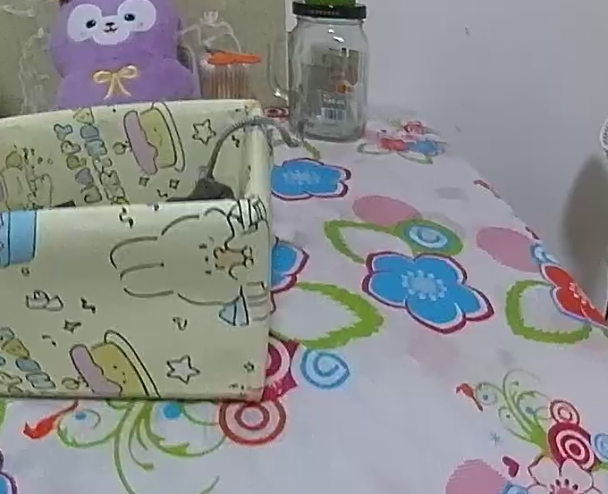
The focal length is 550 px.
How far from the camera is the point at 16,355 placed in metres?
0.209

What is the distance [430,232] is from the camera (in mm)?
396

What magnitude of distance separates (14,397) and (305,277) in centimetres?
17.9

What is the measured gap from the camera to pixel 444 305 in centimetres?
31.7

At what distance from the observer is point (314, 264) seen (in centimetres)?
34.3

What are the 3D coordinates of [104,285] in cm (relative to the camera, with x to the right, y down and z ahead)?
(-7.4, 1.3, 19.6)

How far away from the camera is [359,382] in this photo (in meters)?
0.255

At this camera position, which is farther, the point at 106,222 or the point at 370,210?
the point at 370,210

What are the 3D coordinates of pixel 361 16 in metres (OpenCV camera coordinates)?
(0.064, -0.226, 0.503)

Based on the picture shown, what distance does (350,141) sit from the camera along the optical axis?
556mm

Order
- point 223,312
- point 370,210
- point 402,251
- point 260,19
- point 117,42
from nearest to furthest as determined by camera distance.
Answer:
1. point 223,312
2. point 402,251
3. point 370,210
4. point 117,42
5. point 260,19

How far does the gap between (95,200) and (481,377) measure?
0.247 metres

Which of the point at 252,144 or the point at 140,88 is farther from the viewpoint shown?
the point at 140,88

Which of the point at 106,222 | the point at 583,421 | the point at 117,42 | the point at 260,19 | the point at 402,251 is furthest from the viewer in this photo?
the point at 260,19

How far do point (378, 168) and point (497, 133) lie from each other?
32.0cm

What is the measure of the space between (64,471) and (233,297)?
10.0 cm

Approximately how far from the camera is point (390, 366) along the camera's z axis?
0.267 metres

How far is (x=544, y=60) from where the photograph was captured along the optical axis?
680 millimetres

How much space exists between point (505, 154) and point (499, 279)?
45.0 centimetres

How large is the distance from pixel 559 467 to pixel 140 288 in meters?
0.197

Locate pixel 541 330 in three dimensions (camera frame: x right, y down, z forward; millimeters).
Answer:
(143, 41, 307)

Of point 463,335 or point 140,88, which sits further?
point 140,88

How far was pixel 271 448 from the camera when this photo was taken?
0.217 meters
